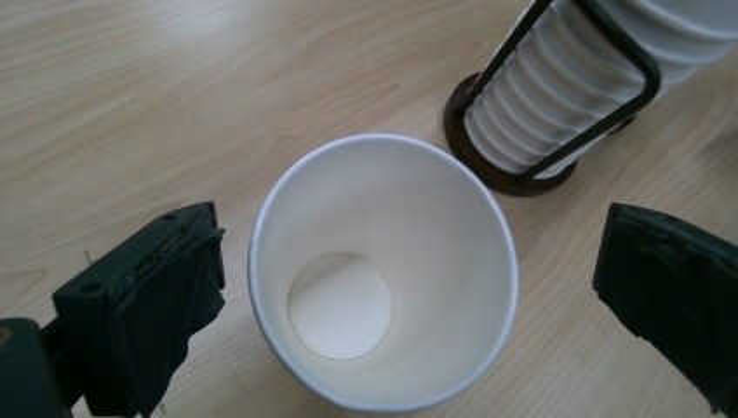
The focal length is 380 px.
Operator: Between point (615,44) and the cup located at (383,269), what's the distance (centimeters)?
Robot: 15.3 cm
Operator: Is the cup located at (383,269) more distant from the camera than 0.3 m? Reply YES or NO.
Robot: NO
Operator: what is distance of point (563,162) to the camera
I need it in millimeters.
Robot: 249 mm
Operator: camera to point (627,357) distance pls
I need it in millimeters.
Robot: 243 mm
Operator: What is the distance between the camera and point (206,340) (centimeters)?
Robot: 19.4 cm
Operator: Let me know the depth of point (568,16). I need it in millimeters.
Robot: 174 mm
